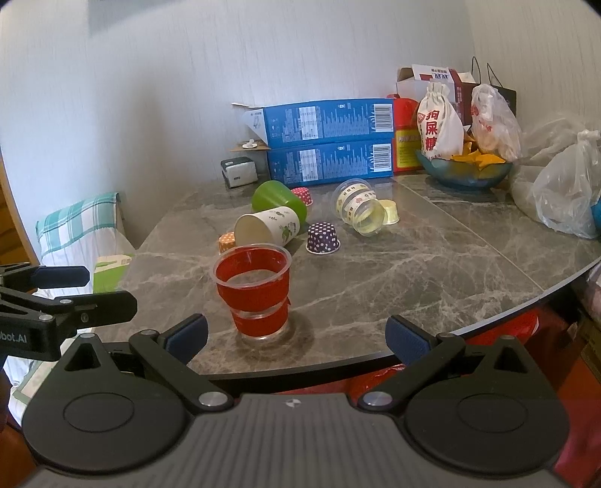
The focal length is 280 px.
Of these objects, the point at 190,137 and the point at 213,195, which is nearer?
the point at 213,195

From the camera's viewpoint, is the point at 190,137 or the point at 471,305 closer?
the point at 471,305

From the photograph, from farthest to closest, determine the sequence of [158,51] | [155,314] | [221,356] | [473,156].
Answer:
[158,51] → [473,156] → [155,314] → [221,356]

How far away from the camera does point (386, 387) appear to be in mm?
61

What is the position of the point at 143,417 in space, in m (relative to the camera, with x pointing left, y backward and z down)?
(0.032, -0.044, 0.034)

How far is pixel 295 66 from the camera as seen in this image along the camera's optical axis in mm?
736

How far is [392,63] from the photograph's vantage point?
74.9cm

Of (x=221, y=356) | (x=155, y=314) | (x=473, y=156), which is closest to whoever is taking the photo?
(x=221, y=356)

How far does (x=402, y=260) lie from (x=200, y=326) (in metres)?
0.29

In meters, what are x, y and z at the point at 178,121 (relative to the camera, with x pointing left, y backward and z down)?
(0.384, -0.767, -0.415)

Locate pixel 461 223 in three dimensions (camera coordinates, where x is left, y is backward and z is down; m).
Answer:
(-0.271, -0.411, -0.046)

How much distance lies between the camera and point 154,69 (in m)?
0.67

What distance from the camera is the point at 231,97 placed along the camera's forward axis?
0.76m

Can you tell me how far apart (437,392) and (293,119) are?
2.044 ft

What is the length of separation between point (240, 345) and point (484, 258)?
0.33 meters

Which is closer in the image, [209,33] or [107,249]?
[209,33]

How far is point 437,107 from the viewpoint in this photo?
50.9 centimetres

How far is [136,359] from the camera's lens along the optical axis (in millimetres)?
76

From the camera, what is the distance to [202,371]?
0.23m

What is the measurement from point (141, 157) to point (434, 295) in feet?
3.04

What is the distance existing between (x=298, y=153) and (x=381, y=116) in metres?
0.22

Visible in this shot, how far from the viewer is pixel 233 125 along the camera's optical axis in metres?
0.80

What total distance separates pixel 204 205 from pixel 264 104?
1.274 feet
